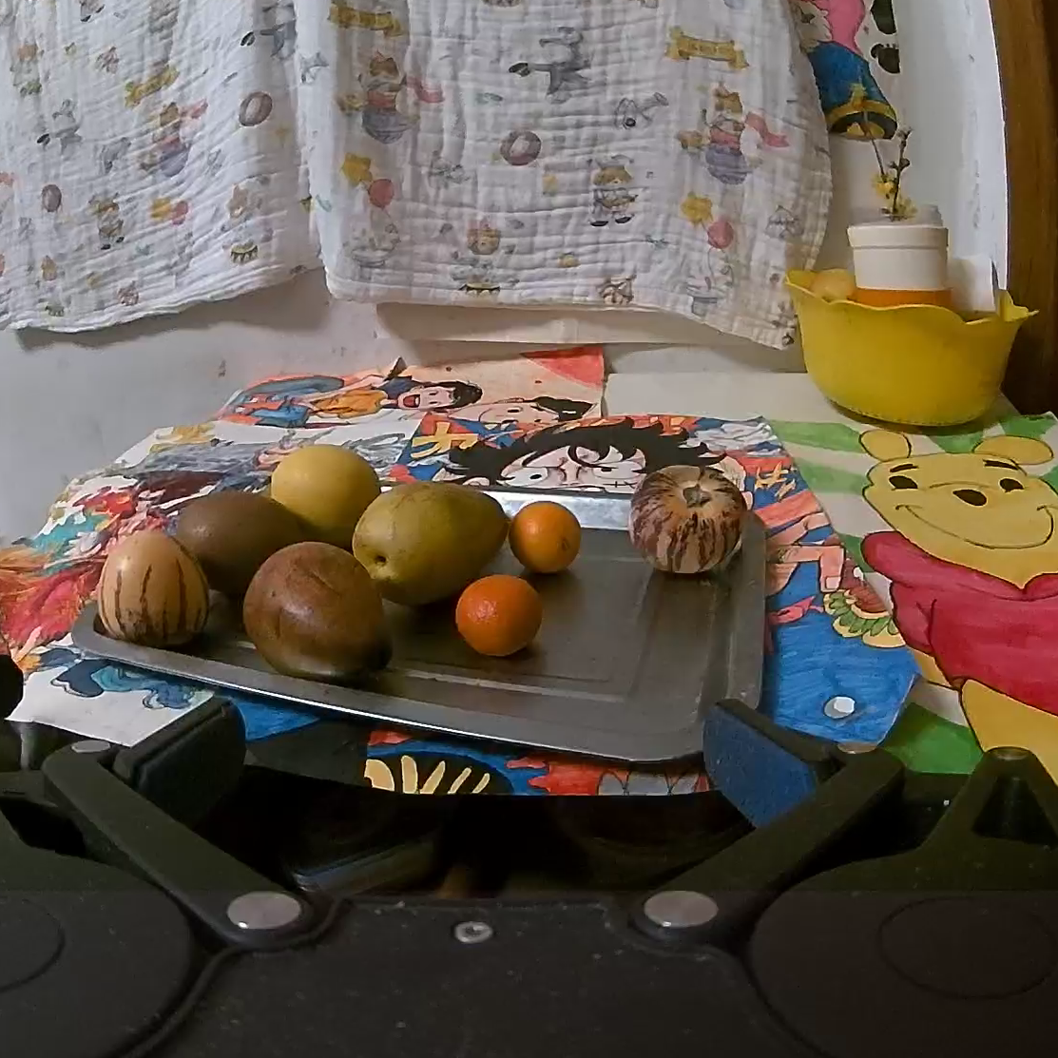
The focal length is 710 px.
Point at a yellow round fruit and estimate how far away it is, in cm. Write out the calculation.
Position in the image: (325, 486)
Opposite edges: (304, 522), (345, 449)
Size in the image = sqrt((345 - 304)^2 + (522 - 449)^2) = 84 px
True size: about 4.5 cm
Depth = focal length * true size / size in the image = 710 * 4.5 / 84 = 38.0 cm
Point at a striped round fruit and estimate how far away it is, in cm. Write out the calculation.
Position in the image: (684, 511)
Opposite edges: (630, 505), (741, 533)
Size in the image = sqrt((741 - 630)^2 + (533 - 505)^2) = 114 px
True size: about 5.1 cm
Depth = focal length * true size / size in the image = 710 * 5.1 / 114 = 31.8 cm
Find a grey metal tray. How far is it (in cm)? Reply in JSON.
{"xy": [632, 649], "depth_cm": 27.5}
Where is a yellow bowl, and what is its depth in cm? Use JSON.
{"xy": [928, 366], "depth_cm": 41.5}
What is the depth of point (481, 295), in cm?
62.6
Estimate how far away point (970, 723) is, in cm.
19.7
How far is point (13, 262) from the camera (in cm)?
72.3
